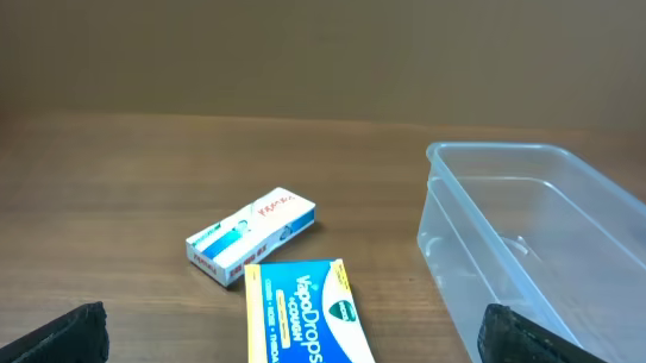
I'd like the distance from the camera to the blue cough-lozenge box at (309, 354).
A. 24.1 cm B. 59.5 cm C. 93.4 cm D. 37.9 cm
A.
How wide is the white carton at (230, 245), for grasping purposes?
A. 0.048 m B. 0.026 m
A.
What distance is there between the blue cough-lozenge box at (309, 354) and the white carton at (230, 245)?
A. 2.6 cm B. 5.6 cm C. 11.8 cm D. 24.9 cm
C.
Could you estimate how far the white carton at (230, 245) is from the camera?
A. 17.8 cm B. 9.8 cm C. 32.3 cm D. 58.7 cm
C.
